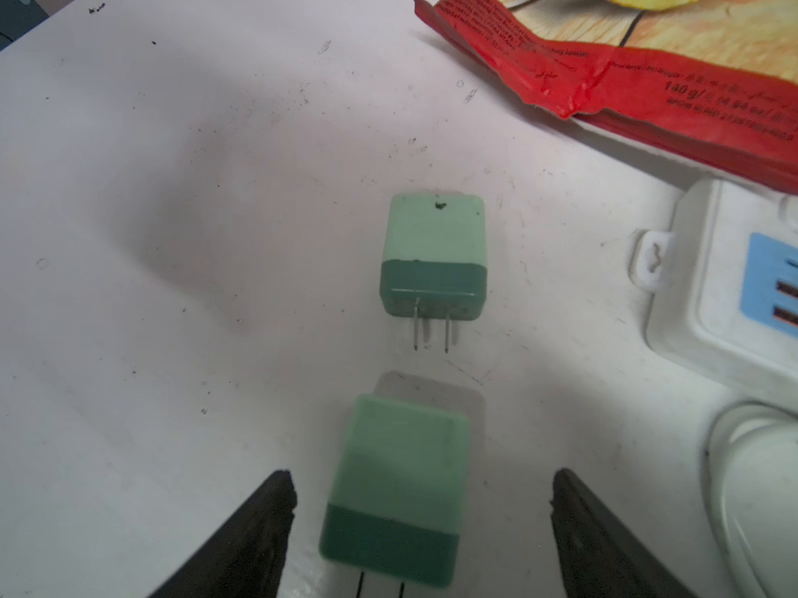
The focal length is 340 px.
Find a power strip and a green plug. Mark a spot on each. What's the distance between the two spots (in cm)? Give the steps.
Power strip: at (768, 277), depth ≈ 11.7 cm
Green plug: at (435, 243), depth ≈ 13.0 cm
Offset across the image ≈ 11.6 cm
Depth offset = 13.0 - 11.7 = 1.3 cm
Straight-line distance = √(offset across the image² + depth offset²) = √(11.6² + 1.3²) = 11.7 cm
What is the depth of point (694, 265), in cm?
12.2
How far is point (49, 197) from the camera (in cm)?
17.7
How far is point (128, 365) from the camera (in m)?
0.14
